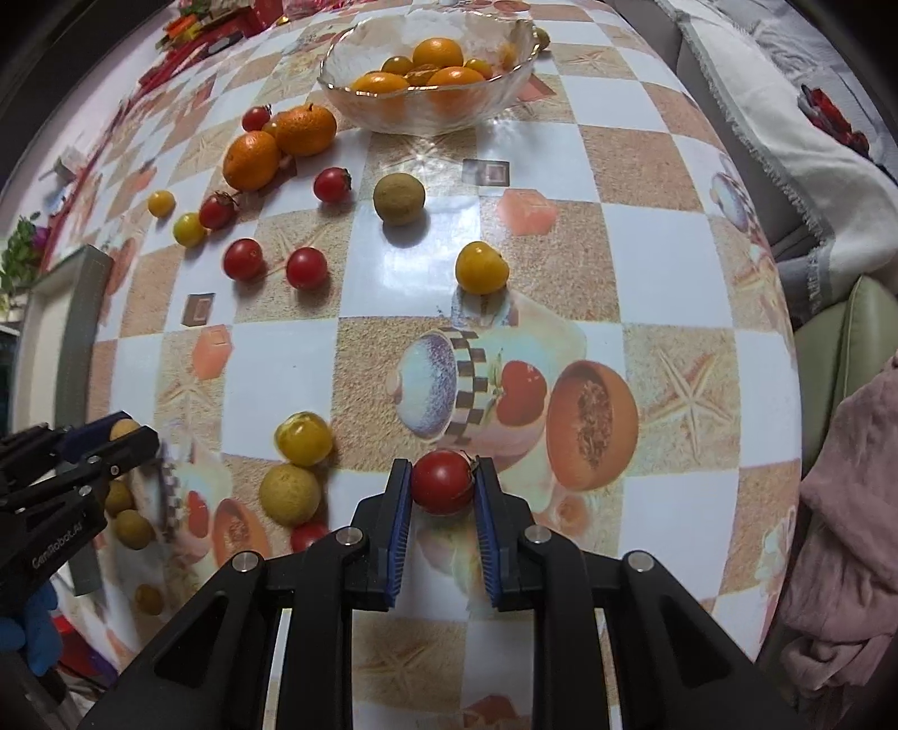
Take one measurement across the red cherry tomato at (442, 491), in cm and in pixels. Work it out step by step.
True span ≈ 2.1 cm
Edges: (442, 450), (442, 515)
Span in pixels = 515 - 450 = 65 px
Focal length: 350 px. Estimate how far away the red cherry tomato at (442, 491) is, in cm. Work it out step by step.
Depth = focal length * true span / span in pixels = 350 * 2.1 / 65 = 11.3 cm
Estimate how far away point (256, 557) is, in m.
0.063
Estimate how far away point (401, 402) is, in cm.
14.0
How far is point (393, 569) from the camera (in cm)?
6.7
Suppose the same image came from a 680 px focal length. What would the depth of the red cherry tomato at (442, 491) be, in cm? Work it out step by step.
Depth = focal length * true span / span in pixels = 680 * 2.1 / 65 = 22.0 cm
